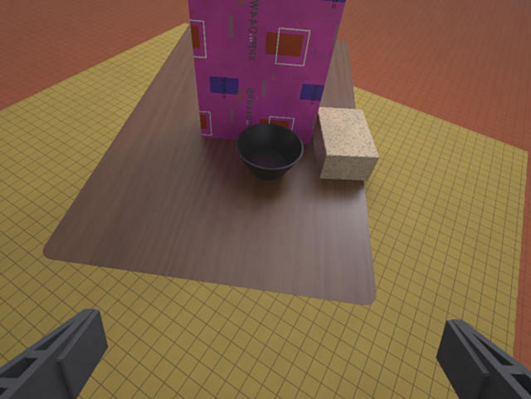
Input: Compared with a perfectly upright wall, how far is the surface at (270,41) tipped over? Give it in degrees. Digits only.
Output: 0
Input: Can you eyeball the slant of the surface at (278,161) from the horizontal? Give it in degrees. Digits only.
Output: 0
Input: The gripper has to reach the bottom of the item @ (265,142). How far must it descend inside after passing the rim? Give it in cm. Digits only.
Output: 3.2
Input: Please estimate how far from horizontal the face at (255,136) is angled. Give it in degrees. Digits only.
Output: 65
